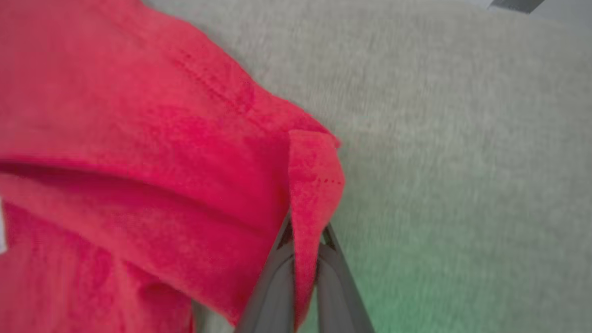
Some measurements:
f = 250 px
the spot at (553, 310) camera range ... 0.112 m
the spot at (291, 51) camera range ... 0.148 m
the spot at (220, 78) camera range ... 0.125 m
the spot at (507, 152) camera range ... 0.127 m
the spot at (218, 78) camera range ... 0.125 m
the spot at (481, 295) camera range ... 0.115 m
